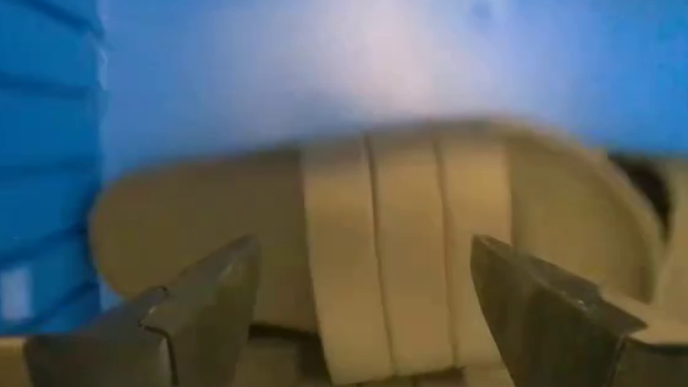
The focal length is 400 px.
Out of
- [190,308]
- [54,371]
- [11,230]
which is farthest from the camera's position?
[11,230]

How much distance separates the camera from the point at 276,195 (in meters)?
0.156

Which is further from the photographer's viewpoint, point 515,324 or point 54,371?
point 515,324

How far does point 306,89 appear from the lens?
7.52 inches

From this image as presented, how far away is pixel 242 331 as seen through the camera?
0.092m

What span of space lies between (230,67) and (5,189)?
4.05 inches

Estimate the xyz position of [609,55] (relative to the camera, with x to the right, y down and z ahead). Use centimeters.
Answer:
(13.1, -6.8, 19.8)

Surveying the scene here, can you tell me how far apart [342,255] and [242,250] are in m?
0.057

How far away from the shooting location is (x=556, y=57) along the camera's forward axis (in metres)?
0.196

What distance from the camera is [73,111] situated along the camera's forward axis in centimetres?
17.2

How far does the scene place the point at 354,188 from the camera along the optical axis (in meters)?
0.141

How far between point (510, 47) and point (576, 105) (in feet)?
0.148

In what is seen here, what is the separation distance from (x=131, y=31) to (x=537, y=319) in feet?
0.668

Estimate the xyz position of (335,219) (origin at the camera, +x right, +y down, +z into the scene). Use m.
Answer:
(-0.003, 0.009, 0.142)

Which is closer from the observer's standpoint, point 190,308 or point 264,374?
point 190,308

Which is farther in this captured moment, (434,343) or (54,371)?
(434,343)

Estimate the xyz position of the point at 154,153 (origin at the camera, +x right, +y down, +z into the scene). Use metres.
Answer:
(-0.095, -0.020, 0.195)

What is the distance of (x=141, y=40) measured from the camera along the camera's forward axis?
0.186 m

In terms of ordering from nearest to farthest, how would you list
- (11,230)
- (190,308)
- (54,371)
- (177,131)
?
1. (54,371)
2. (190,308)
3. (11,230)
4. (177,131)

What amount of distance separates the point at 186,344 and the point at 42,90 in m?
0.146

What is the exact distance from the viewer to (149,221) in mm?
165

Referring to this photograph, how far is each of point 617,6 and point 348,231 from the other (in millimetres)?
177

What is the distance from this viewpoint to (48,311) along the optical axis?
0.511 feet
